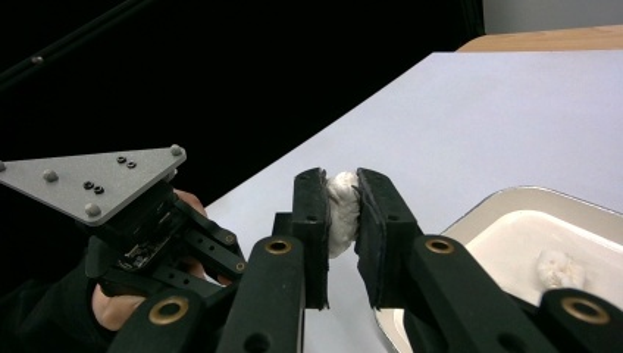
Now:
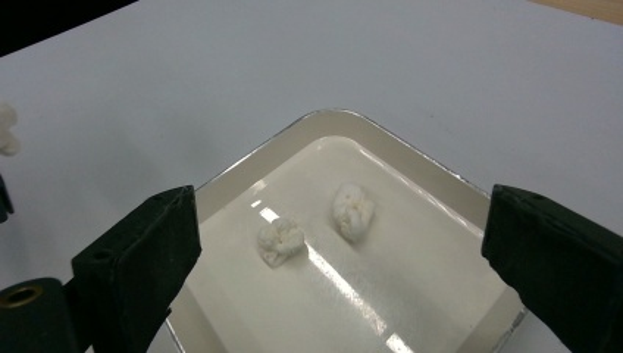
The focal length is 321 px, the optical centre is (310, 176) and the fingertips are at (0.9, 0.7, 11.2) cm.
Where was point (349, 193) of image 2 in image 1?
[553, 258]
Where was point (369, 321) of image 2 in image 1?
out of view
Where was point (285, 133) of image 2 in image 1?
[475, 210]
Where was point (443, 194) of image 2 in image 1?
out of view
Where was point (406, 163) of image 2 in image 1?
[613, 230]
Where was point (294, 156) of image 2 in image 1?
[485, 230]
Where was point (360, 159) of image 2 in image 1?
[557, 229]
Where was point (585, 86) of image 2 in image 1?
out of view
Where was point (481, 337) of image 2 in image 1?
out of view
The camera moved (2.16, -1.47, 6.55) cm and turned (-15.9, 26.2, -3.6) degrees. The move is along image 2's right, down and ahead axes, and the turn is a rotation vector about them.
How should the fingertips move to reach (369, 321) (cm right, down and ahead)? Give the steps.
Match in image 1: out of view, so can't triangulate
Depth by eye ≈ 14.3 cm
Right of the camera = (x - centre x) × depth / focal length = (369 - 310) × 14.3 / 321 = 2.6 cm
Down from the camera = (y - centre y) × depth / focal length = (321 - 176) × 14.3 / 321 = 6.5 cm
From the fingertips = (right, down, depth) - fingertips = (2.6, 6.5, 14.3) - (0.9, 0.7, 11.2) = (1.7, 5.8, 3.1) cm
Between the fingers? no
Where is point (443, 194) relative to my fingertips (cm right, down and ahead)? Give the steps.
Match in image 1: out of view, so can't triangulate
Depth by eye ≈ 17.1 cm
Right of the camera = (x - centre x) × depth / focal length = (443 - 310) × 17.1 / 321 = 7.1 cm
Down from the camera = (y - centre y) × depth / focal length = (194 - 176) × 17.1 / 321 = 1.0 cm
From the fingertips = (right, down, depth) - fingertips = (7.1, 1.0, 17.1) - (0.9, 0.7, 11.2) = (6.2, 0.3, 5.9) cm
Between the fingers? no
